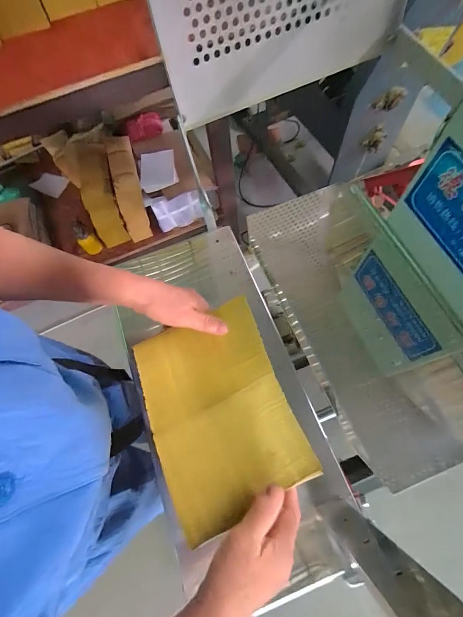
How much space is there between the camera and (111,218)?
3.174 ft

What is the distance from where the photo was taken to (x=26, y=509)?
17.3 cm

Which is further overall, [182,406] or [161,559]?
[161,559]

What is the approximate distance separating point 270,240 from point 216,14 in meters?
0.63

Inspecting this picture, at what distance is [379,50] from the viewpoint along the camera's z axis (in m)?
0.61

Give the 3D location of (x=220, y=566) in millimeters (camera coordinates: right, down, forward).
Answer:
(-10, 233, 262)

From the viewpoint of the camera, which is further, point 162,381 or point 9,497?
point 162,381

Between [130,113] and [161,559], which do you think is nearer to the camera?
[161,559]

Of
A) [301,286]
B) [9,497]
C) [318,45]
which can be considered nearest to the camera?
[9,497]

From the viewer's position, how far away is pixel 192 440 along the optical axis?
1.104 ft

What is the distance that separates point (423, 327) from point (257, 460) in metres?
0.46

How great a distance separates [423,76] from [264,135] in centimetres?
70.6

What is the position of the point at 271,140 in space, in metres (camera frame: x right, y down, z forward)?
(0.209, -0.867, 1.503)

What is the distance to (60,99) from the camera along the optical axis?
2.015 feet

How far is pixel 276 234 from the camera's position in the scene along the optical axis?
1020 millimetres

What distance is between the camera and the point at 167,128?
103.5 cm

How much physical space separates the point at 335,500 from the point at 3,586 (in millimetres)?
385

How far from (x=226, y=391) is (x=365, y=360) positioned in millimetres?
535

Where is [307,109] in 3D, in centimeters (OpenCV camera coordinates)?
(38.6, -101.7, 148.3)

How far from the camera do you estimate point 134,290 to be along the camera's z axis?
13.56 inches

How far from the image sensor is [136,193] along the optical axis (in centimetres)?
89.4

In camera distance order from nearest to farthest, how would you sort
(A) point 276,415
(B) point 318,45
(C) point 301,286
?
(A) point 276,415, (B) point 318,45, (C) point 301,286

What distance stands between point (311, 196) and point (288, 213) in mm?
86
